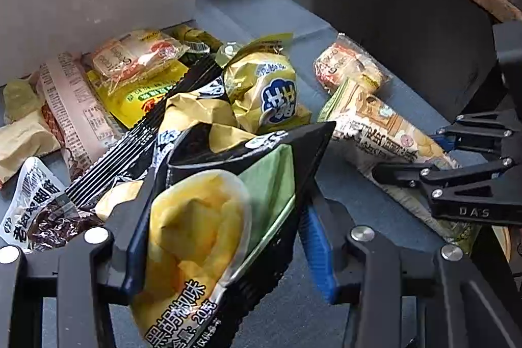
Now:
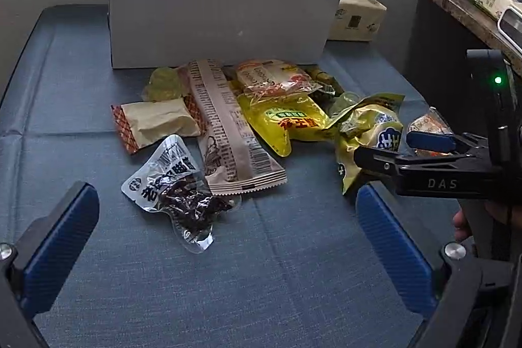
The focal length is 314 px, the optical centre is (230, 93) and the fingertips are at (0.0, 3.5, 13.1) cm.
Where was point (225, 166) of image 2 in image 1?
[89, 179]
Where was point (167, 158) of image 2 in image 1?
[27, 187]
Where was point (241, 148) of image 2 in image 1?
[100, 153]
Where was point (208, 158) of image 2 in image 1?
[71, 174]
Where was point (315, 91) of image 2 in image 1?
[184, 55]
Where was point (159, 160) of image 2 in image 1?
[22, 191]
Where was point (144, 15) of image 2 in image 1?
out of view
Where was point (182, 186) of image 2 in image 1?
[46, 218]
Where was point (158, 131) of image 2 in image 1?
[18, 157]
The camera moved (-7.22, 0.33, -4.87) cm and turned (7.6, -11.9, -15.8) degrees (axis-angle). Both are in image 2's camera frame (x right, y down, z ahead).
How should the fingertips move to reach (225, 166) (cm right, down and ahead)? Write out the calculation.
In image 1: (89, 179)
Lens distortion: too large to triangulate
Depth ≈ 27.0 cm
Right of the camera = (x - centre x) × depth / focal length = (225 - 230) × 27.0 / 314 = -0.4 cm
Down from the camera = (y - centre y) × depth / focal length = (166 - 93) × 27.0 / 314 = 6.3 cm
Offset = (right, down, depth) - fingertips = (-0.4, 6.3, 27.0) - (0.0, 3.5, 13.1) = (-0.4, 2.8, 13.9) cm
If I closed now, would that point be between the fingertips? no
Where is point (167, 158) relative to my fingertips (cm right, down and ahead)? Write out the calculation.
In image 1: (27, 187)
Lens distortion: too large to triangulate
Depth ≈ 25.9 cm
Right of the camera ≈ -5.3 cm
Down from the camera ≈ 5.5 cm
Offset = (right, down, depth) - fingertips = (-5.3, 5.5, 25.9) - (0.0, 3.5, 13.1) = (-5.3, 2.0, 12.8) cm
If I closed now, would that point be between the fingertips? no
